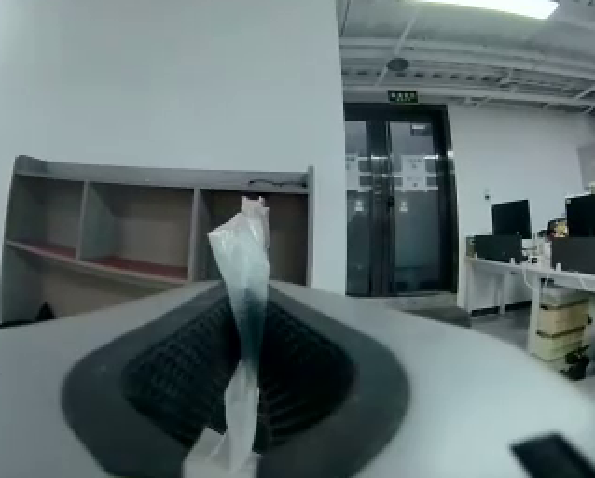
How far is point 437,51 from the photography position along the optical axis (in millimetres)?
2253

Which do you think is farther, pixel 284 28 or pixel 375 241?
pixel 375 241

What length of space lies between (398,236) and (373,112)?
1.606m

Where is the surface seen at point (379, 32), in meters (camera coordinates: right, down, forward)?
(0.830, -1.784, 2.083)

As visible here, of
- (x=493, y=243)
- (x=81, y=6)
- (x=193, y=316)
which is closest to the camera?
(x=193, y=316)

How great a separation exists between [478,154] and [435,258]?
1.501m

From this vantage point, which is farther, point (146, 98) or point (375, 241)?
point (375, 241)

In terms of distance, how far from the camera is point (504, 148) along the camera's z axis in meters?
3.486

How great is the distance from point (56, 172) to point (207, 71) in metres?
0.613

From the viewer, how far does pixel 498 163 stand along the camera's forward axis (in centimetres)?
349.9

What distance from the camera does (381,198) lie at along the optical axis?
139.10 inches

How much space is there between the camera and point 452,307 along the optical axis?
141.74 inches

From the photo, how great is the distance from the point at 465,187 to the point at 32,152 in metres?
4.243

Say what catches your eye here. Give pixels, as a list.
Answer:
- packet [241,256]

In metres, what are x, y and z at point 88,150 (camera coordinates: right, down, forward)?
(-0.659, -0.243, 0.708)

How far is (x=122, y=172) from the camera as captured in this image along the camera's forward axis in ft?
2.328

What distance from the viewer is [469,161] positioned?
3.501m

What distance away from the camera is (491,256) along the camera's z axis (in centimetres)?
314.4
